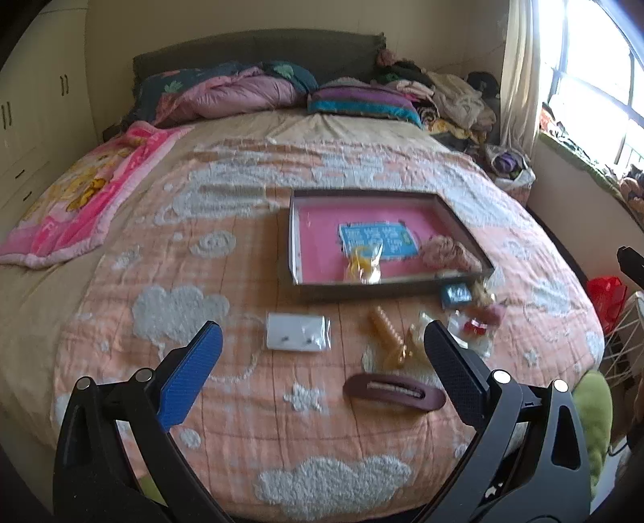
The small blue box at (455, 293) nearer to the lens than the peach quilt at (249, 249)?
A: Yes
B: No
A: Yes
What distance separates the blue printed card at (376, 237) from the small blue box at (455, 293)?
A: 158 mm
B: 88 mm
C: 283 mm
A: 158 mm
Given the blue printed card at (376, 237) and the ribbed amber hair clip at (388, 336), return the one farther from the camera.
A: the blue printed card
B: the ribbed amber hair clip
A: the blue printed card
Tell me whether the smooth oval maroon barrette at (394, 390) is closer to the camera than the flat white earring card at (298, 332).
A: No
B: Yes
B: Yes
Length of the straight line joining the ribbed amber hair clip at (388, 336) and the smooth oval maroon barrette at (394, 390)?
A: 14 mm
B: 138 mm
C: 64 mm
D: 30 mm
C: 64 mm
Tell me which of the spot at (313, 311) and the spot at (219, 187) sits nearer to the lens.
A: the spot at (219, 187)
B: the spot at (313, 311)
B: the spot at (313, 311)
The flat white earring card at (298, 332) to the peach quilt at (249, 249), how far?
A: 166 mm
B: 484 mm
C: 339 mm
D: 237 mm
A: 166 mm
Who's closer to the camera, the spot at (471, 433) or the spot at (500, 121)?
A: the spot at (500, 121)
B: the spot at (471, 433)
B: the spot at (471, 433)
